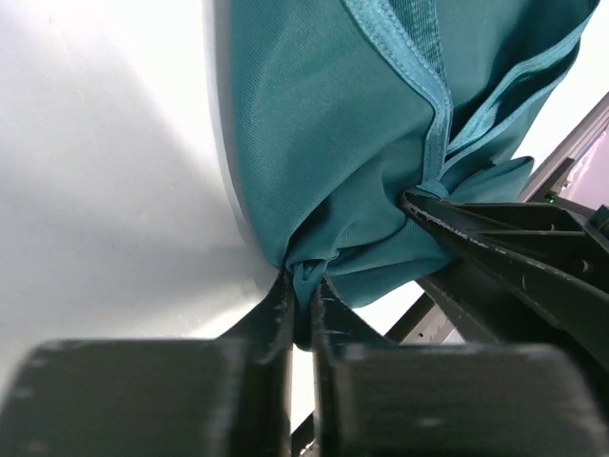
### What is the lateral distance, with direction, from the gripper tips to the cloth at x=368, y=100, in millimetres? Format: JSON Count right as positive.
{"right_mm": 23}

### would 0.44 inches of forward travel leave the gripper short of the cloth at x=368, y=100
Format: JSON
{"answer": true}

